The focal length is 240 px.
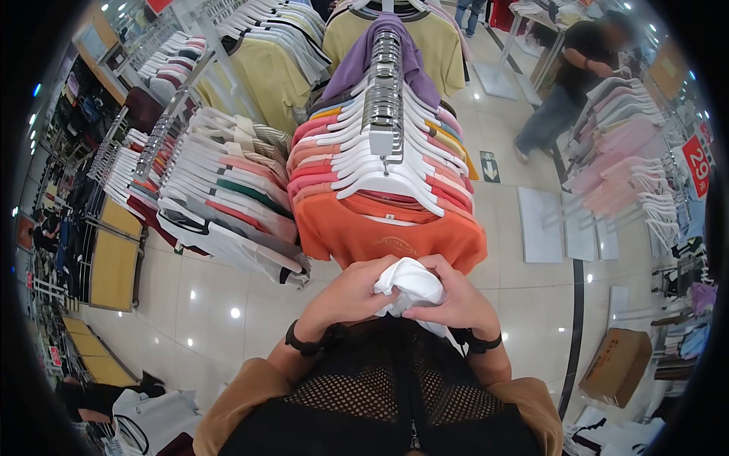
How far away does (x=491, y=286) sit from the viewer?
139.0cm

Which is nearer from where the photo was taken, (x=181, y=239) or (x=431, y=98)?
(x=431, y=98)

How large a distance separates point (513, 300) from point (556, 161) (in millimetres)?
1286

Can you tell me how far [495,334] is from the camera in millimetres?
309

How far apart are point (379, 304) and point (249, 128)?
510 mm

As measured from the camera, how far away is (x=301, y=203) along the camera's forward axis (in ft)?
1.512

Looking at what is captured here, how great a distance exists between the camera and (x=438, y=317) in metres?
0.296

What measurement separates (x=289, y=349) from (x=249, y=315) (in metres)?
1.238

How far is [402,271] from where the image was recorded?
0.998 feet

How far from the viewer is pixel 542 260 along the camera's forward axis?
1.347 meters

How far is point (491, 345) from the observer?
318 millimetres

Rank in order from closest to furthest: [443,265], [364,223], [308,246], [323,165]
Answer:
[443,265]
[323,165]
[364,223]
[308,246]

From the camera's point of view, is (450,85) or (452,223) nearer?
(452,223)

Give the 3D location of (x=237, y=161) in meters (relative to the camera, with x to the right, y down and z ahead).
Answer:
(-0.310, -0.148, 0.480)

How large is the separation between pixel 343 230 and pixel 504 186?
4.960ft

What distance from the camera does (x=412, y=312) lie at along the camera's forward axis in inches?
12.00

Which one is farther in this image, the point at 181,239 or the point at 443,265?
the point at 181,239

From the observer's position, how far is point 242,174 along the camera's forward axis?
0.479 metres

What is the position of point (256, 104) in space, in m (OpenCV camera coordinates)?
(-0.366, -0.394, 0.634)

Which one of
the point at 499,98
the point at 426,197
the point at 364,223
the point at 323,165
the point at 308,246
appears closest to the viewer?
the point at 426,197

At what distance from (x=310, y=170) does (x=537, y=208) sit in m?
1.715

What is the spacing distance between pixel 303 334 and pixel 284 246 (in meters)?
0.293

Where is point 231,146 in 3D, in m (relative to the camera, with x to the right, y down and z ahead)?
(-0.318, -0.181, 0.458)
